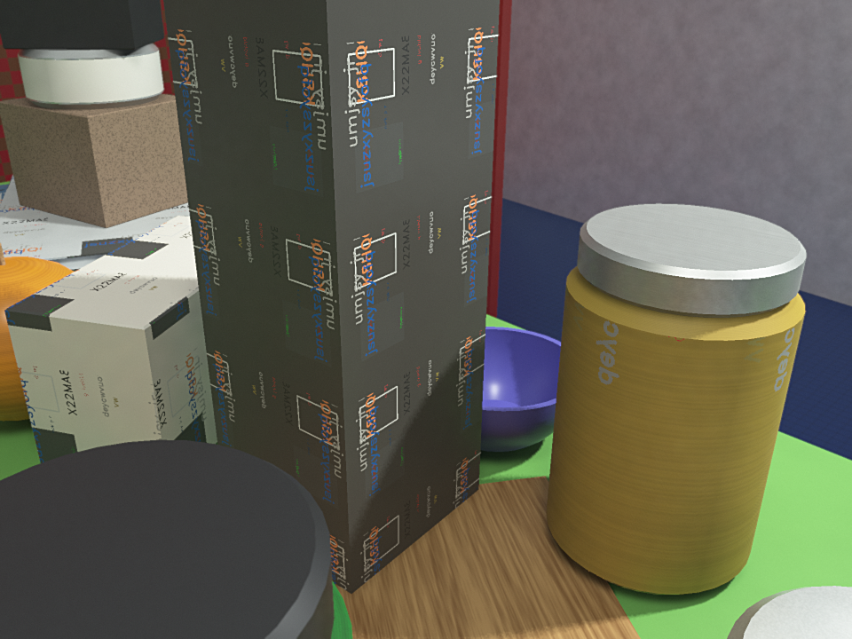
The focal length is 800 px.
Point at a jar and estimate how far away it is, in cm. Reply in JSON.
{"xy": [671, 392], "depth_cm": 24.4}
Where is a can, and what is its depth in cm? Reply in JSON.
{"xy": [91, 77], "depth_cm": 48.7}
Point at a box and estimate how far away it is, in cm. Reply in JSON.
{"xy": [96, 160], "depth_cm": 49.0}
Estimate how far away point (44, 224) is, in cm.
51.4
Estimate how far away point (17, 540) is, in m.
0.11
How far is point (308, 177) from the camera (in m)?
0.23
